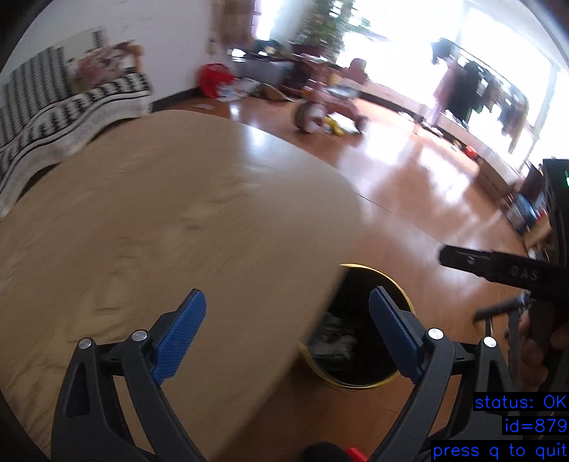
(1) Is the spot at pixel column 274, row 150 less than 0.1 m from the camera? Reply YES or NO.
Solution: NO
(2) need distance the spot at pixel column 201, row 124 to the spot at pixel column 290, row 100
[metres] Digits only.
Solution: 1.812
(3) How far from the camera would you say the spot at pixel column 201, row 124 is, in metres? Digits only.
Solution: 0.351
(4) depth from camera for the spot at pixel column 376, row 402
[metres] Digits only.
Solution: 0.426
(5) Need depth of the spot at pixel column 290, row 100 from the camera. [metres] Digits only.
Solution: 1.818
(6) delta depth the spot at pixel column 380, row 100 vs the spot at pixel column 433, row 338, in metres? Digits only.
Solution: 2.327
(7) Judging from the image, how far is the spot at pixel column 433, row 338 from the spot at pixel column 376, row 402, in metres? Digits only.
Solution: 0.601
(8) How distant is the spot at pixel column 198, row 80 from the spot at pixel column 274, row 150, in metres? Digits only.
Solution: 2.037
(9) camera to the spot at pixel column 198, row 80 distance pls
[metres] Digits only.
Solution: 1.613
